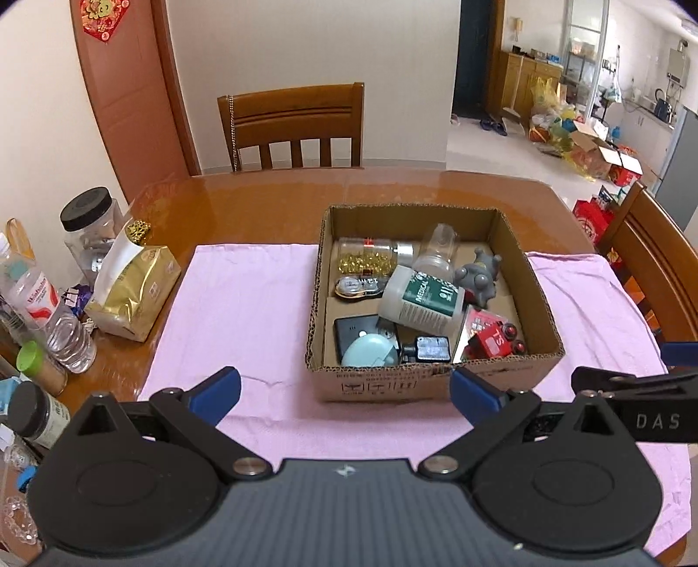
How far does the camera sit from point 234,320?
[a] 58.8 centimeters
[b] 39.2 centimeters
[b]
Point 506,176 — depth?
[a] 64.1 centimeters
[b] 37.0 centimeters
[a]
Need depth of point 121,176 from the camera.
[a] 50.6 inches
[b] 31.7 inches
[a]
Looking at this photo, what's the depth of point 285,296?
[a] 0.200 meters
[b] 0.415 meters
[b]
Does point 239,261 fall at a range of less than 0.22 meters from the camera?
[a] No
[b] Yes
[a]
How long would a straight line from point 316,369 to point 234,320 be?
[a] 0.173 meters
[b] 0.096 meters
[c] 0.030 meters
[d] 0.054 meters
[a]
